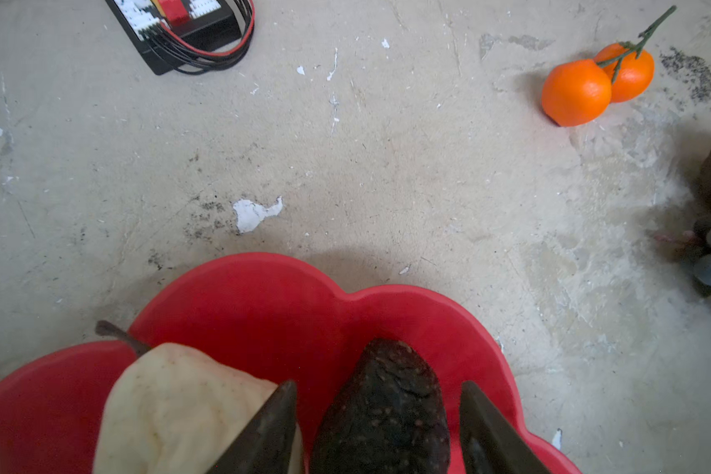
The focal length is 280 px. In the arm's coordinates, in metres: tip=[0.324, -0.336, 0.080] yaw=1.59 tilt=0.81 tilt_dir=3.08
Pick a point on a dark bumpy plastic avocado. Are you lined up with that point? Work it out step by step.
Dark bumpy plastic avocado: at (387, 418)
Spot straight below the gripper: (372, 395)
Error right in the image ≈ 0.005 m
Error up in the image ≈ -0.007 m
Image right, in the arm's axes = (cos(yaw), sin(yaw)) = (cos(1.59), sin(1.59)) = (-0.019, 1.000)
Image up, in the arm's axes = (-sin(yaw), cos(yaw)) = (-1.000, -0.019)
Move = error right × image right + error up × image up = 0.005 × (-0.019, 1.000) + (-0.007) × (-1.000, -0.019) = (0.007, 0.005) m
New position = tip + move = (0.324, -0.336) + (0.007, 0.005) = (0.331, -0.331) m
Distance to move = √(0.007² + 0.005²) = 0.009 m
Lined up (within 0.02 m)? 0.009 < 0.02, so yes
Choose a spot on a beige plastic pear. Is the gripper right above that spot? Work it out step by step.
Beige plastic pear: at (175, 408)
Spot straight below the gripper: (372, 395)
Error right in the image ≈ -0.065 m
Error up in the image ≈ -0.001 m
Image right, in the arm's axes = (cos(yaw), sin(yaw)) = (cos(1.59), sin(1.59)) = (-0.019, 1.000)
Image up, in the arm's axes = (-sin(yaw), cos(yaw)) = (-1.000, -0.019)
Move = error right × image right + error up × image up = -0.065 × (-0.019, 1.000) + (-0.001) × (-1.000, -0.019) = (0.002, -0.065) m
New position = tip + move = (0.324, -0.336) + (0.002, -0.065) = (0.326, -0.401) m
Distance to move = √(0.002² + (-0.065)²) = 0.065 m
Lined up (within 0.02 m)? 0.065 ≥ 0.02, so no
